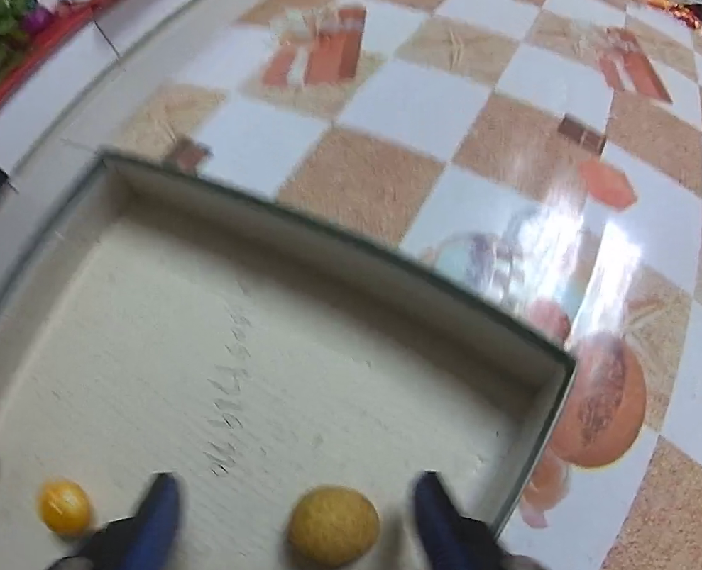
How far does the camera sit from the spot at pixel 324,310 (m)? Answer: Looks like 0.160 meters.
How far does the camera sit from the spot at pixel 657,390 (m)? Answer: Looks like 0.138 meters.
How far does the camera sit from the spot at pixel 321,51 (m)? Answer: Looks like 0.241 meters.
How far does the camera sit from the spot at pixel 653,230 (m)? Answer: Looks like 0.169 meters.
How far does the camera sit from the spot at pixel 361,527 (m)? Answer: Looks like 0.110 meters.
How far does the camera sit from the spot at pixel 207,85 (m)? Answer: Looks like 0.235 meters.
